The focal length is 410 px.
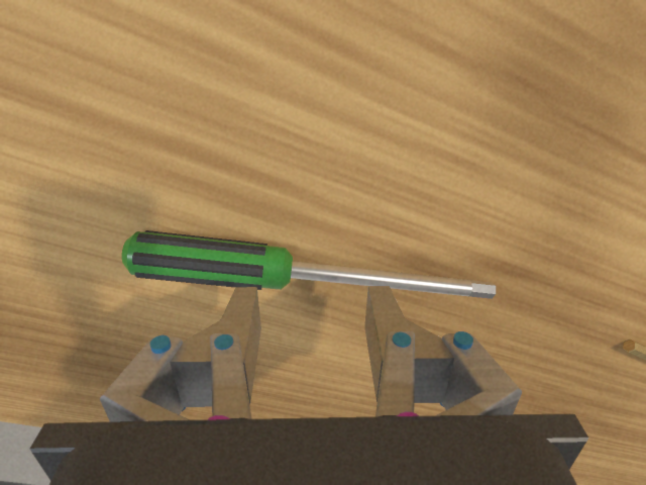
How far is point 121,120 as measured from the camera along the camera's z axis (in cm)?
12.0

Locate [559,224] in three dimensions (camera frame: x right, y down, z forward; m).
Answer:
(0.084, -0.006, 0.147)

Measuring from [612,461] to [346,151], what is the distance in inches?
15.26

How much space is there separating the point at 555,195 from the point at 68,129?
154 mm

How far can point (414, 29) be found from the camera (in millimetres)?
100

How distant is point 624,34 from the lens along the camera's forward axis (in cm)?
10.0

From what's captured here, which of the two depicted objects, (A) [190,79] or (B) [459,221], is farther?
(B) [459,221]

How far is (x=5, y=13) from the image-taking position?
99mm

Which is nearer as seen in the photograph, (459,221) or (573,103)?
(573,103)

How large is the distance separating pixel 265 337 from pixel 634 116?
0.17m

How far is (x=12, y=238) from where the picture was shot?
15.8 cm

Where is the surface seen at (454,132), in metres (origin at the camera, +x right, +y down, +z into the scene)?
(0.038, -0.032, 0.120)

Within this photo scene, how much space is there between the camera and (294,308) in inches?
7.46

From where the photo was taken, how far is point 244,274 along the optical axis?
0.14 m

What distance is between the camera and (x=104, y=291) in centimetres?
18.3

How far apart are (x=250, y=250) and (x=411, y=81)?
77 millimetres

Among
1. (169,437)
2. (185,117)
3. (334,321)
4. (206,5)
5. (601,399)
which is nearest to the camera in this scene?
(169,437)
